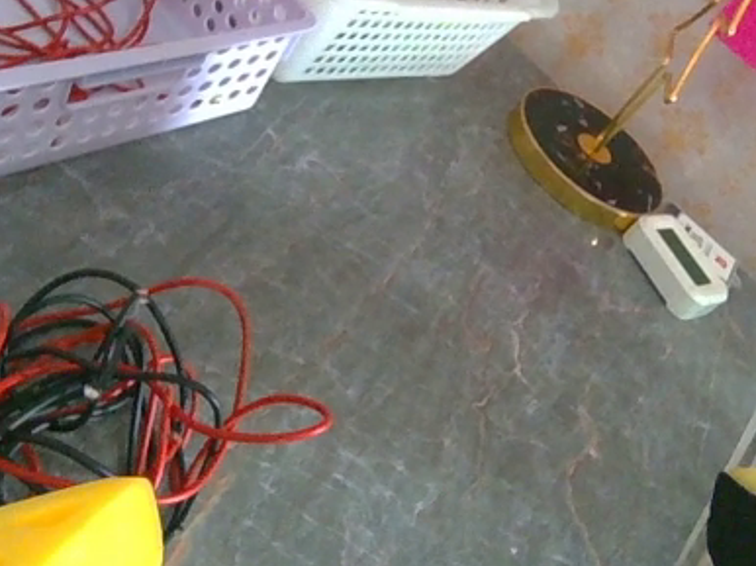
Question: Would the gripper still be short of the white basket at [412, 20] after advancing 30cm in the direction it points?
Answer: yep

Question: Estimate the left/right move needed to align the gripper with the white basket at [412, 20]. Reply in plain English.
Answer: Close to 1.4cm to the left.

